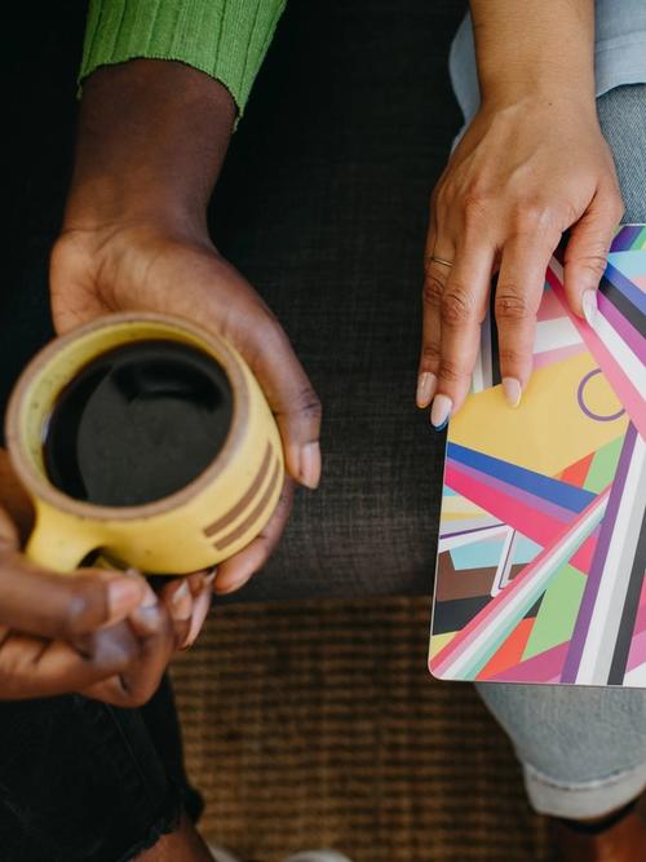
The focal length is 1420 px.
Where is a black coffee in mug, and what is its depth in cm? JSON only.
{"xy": [137, 424], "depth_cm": 51.1}
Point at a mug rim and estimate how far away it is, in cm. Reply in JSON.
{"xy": [153, 505], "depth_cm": 47.8}
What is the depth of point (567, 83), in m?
0.653
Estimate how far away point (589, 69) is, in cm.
66.0
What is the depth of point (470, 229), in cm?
64.1
